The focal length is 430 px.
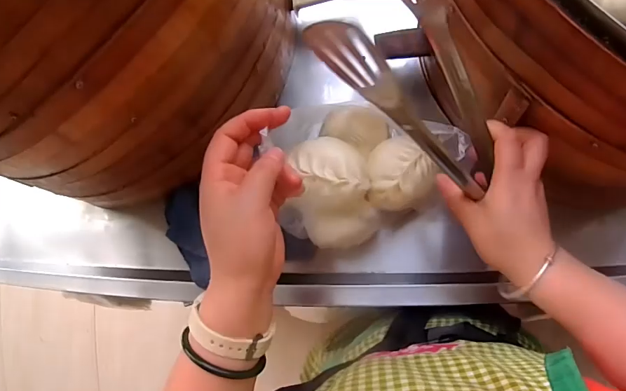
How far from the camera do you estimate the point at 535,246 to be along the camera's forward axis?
300 millimetres

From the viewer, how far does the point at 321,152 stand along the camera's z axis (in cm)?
40.2

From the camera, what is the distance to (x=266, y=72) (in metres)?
0.457

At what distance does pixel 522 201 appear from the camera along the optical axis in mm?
299

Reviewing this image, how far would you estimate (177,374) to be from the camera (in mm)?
295

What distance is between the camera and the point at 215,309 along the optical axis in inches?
11.14

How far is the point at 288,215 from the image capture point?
0.413m

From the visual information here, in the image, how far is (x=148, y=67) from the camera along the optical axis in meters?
0.293

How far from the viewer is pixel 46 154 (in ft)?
0.993
